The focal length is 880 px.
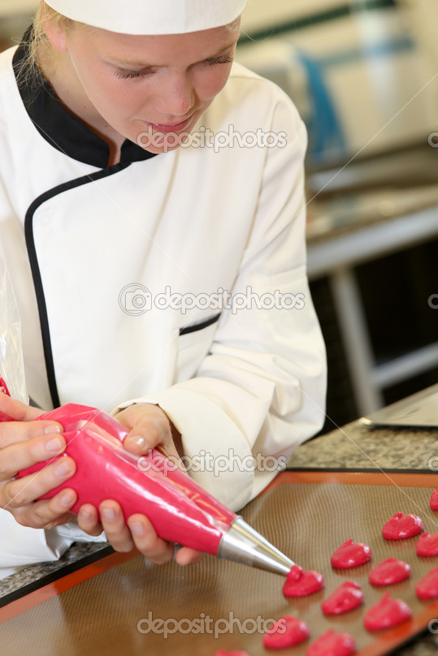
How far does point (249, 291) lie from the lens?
4.00ft

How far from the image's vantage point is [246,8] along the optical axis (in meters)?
1.15

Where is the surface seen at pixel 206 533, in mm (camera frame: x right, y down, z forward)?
(-11, 186, 802)

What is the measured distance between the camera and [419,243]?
110 inches

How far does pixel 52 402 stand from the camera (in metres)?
1.14

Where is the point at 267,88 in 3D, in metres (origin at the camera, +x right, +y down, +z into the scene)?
(0.07, -0.35, 1.26)

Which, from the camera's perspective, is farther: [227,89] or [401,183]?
[401,183]

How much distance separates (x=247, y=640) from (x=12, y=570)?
0.39 meters

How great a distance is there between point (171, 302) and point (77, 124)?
256mm

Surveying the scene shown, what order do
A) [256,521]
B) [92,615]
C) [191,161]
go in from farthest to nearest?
1. [191,161]
2. [256,521]
3. [92,615]

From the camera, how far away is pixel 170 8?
917 mm

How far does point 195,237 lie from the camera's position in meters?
1.17

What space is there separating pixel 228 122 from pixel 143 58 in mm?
308

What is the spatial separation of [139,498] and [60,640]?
0.46ft

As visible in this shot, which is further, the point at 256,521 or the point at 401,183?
the point at 401,183

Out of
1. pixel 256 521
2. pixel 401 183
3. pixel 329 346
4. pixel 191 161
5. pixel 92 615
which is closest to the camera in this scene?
pixel 92 615

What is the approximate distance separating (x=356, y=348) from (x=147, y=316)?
1.51 metres

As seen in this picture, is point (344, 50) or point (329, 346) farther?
point (344, 50)

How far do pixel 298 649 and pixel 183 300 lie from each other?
554 millimetres

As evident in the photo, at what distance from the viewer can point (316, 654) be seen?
66 centimetres

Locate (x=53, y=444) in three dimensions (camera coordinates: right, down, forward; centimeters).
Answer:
(-16, 11, 83)

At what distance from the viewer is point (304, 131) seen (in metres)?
1.27

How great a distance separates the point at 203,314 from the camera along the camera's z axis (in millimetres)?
1182
